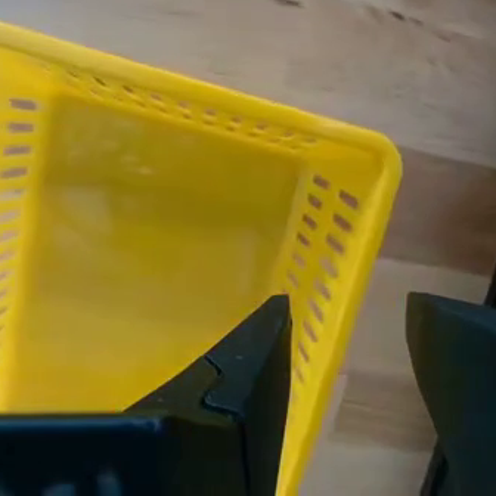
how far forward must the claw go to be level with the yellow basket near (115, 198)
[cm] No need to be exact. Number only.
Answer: 7
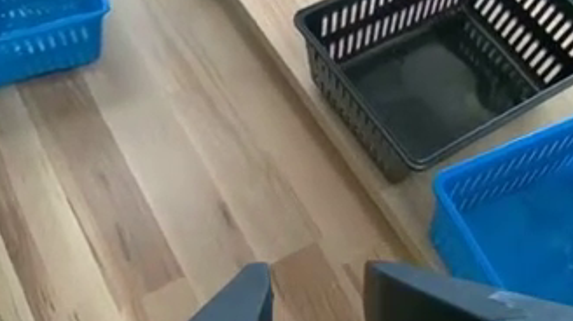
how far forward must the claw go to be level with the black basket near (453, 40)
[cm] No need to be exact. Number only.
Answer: 31
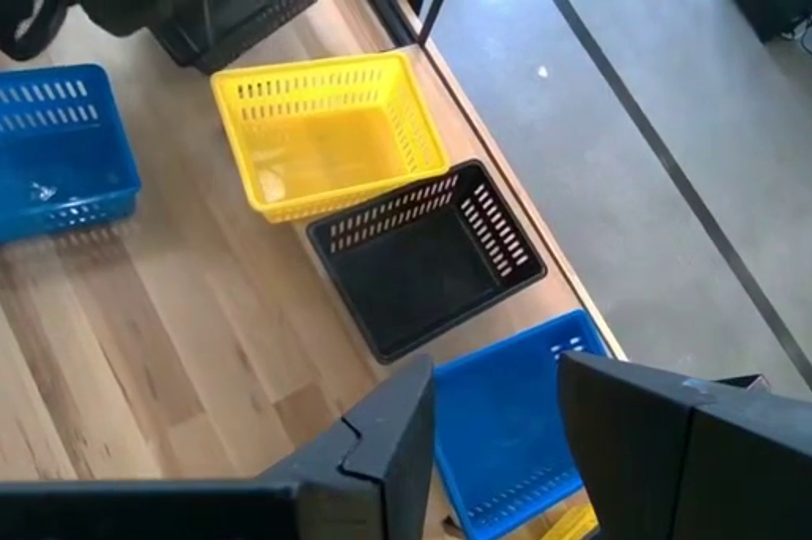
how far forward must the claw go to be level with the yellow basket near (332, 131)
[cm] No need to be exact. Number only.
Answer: 41
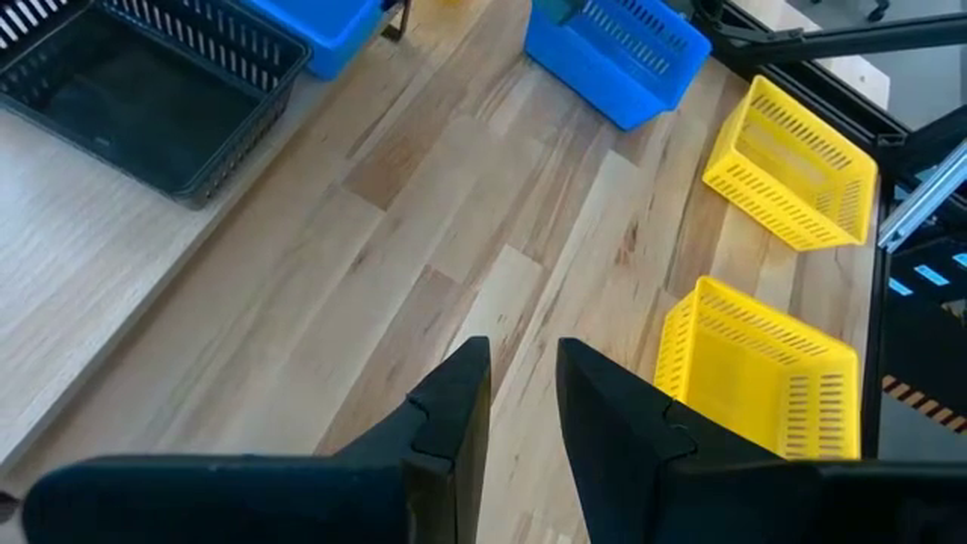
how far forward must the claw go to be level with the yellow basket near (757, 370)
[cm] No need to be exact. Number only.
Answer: 28
